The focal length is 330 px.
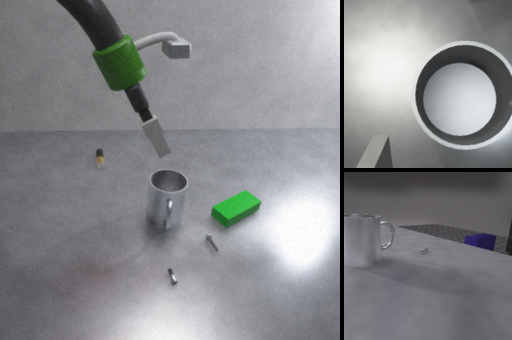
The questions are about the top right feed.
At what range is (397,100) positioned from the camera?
34.3cm

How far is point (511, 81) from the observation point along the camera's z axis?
0.812 feet

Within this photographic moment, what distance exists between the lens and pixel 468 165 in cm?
33.4

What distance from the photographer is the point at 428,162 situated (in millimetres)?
336

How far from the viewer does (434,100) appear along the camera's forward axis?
33.7cm
